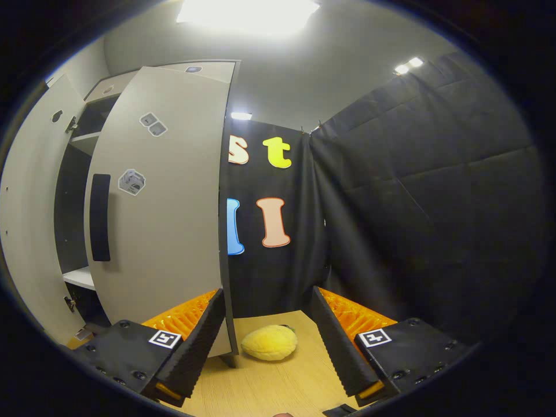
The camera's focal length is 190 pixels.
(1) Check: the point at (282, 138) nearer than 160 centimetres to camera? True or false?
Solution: true
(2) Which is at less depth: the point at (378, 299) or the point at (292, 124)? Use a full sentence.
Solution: In the comparison between the point at (378, 299) and the point at (292, 124), the closer to the camera is the point at (378, 299).
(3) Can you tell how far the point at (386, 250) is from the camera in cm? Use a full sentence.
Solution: The range from the camera to the point at (386, 250) is 71.1 centimetres.
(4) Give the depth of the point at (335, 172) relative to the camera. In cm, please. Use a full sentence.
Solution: In camera coordinates, the point at (335, 172) has a depth of 102.4 centimetres.
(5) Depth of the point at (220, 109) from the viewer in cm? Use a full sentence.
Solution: From the viewpoint of this photo, the point at (220, 109) is 35.7 centimetres away.
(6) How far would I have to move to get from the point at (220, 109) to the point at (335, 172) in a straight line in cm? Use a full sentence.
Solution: The vector from the point at (220, 109) to the point at (335, 172) has a length of 81.3 centimetres.
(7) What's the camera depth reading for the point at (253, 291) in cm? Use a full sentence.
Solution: By my estimate, the point at (253, 291) is 87.9 centimetres from the camera.
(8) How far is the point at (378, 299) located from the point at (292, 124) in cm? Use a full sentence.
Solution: Between the point at (378, 299) and the point at (292, 124), the distance is 151.4 centimetres.
